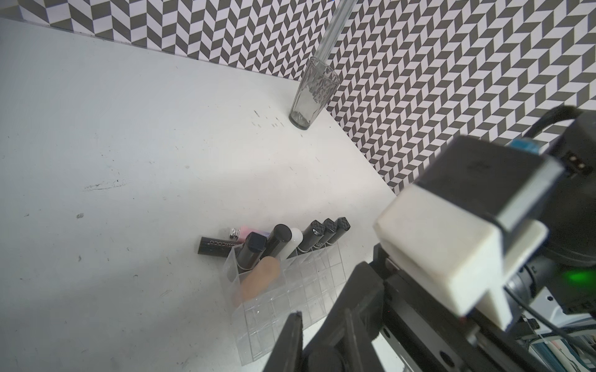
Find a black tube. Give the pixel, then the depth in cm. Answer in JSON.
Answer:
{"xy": [215, 246], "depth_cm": 26.0}

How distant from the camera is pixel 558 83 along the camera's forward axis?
433 millimetres

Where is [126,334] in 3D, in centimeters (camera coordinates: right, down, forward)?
(-17.4, 11.5, 19.0)

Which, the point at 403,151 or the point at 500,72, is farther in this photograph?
the point at 403,151

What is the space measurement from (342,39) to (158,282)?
770 millimetres

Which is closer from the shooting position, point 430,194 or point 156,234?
point 430,194

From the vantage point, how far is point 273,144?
18.55 inches

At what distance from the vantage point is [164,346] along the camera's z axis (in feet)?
0.651

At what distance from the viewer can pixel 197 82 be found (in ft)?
1.468

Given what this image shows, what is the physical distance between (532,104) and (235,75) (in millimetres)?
704

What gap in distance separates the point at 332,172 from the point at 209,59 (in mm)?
399

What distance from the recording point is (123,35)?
38.5cm

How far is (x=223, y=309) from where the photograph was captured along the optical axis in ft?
0.793

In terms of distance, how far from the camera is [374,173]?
2.198ft

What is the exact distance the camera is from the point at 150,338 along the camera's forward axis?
197 millimetres

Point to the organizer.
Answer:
[306, 283]

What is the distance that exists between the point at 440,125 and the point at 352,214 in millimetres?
358

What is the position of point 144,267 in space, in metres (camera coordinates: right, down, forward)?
(-0.185, 0.068, 0.224)

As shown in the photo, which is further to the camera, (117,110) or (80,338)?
(117,110)
